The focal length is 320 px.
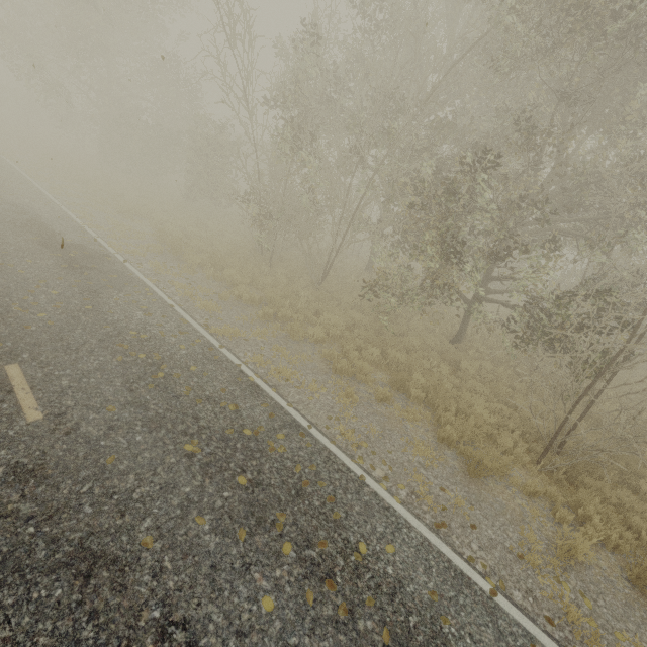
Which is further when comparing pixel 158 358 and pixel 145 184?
pixel 145 184

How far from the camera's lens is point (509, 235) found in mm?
8469

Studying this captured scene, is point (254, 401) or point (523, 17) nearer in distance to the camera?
point (254, 401)

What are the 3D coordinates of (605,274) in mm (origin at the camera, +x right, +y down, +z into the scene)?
(8275, -1441, 9508)

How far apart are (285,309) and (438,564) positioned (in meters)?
7.49

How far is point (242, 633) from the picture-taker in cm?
334

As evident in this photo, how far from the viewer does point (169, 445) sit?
5.02 metres

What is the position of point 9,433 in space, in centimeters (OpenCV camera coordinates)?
(-434, 152, 447)

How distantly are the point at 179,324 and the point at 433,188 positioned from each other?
950 cm

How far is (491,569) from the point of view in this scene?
5000 mm

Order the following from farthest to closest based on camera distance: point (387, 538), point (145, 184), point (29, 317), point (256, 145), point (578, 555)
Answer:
1. point (145, 184)
2. point (256, 145)
3. point (29, 317)
4. point (578, 555)
5. point (387, 538)

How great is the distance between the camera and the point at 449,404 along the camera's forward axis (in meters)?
8.24

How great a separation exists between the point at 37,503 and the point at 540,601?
274 inches

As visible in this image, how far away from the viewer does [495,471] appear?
22.6ft

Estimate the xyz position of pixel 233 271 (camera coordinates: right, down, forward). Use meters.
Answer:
(-3.22, -1.85, 11.52)

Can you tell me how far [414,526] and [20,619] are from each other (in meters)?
4.78

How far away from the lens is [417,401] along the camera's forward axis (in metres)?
8.56

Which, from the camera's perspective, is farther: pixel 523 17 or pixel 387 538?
pixel 523 17

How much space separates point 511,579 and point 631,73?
1272 centimetres

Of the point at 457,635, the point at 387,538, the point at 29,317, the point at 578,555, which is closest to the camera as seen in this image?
the point at 457,635

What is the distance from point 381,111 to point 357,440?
36.2 feet

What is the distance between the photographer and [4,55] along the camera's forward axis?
1912 centimetres

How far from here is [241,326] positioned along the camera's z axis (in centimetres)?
945
